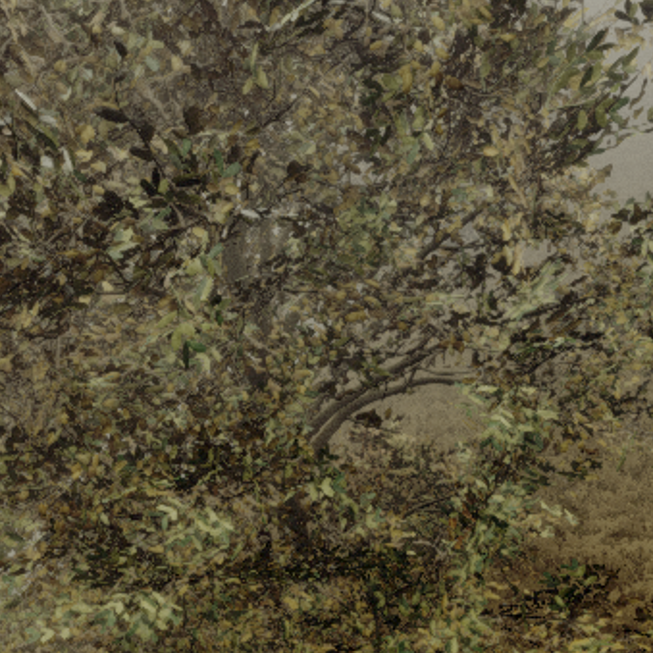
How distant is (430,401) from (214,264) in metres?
18.8

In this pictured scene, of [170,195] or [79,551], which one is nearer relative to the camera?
[170,195]

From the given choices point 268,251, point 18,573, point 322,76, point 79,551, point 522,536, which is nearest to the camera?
point 18,573

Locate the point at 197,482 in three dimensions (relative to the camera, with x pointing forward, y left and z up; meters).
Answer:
(5.13, 1.14, -1.37)

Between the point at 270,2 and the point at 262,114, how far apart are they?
2359 millimetres

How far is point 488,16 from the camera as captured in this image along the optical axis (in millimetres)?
4331

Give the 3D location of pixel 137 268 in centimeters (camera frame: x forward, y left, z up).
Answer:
(482, 152, 43)

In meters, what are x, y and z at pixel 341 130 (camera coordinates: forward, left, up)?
(7.68, -0.09, 2.19)

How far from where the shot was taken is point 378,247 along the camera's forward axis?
25.9ft

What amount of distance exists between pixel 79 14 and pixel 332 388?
4.94m

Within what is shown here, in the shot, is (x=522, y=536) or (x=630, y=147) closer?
(x=522, y=536)

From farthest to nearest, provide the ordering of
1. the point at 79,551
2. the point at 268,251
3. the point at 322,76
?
the point at 268,251 → the point at 322,76 → the point at 79,551

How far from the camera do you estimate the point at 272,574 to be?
5.29 m

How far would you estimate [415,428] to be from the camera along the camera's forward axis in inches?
766

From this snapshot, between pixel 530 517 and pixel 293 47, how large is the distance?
9286mm

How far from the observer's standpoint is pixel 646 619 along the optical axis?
7.60 meters

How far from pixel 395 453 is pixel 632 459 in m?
6.36

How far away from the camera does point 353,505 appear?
7.76 metres

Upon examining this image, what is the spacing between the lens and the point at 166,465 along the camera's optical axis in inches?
224

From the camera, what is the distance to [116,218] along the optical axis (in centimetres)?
437

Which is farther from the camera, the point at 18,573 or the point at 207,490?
the point at 207,490
